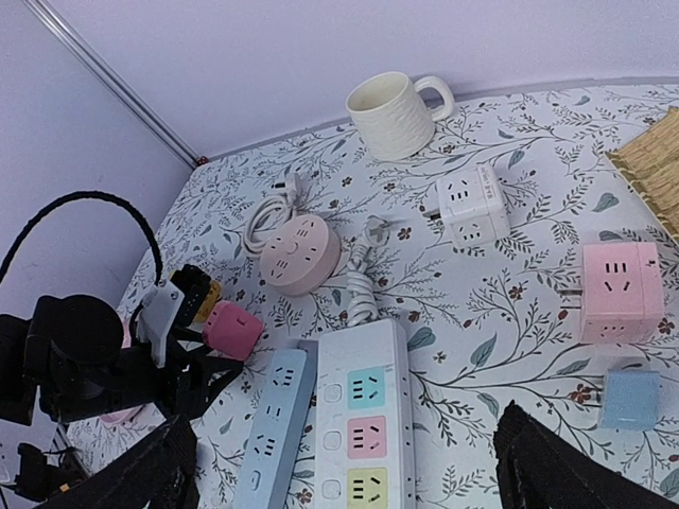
Q: If the image were flipped top-to-bottom, would the white adapter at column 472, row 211 lie to the left or right of the grey-blue power strip at column 279, row 423?
A: Right
Q: Pulling a string tight with the grey-blue power strip at column 279, row 423 as the anchor and the white adapter as the far end, which way does it stretch in the image, right or left?
A: Right
Q: With zero at the image's left edge, would a horizontal ruler reading at the pink plug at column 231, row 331 exceed one at the white power strip at column 364, row 410?
A: No
Q: If a printer prints this photo starting from its top edge, which of the pink plug or the white power strip at column 364, row 410 gets printed first?
A: The pink plug
Q: Of the statements the white power strip at column 364, row 410 is nearer or the pink round socket block at column 300, row 257 is nearer, regarding closeness to the lens, which one is an error?
A: The pink round socket block is nearer
Q: If the photo were cut vertically halfway between the white power strip at column 364, row 410 and the pink plug, would the white power strip at column 364, row 410 be on the right or left piece?
A: Right
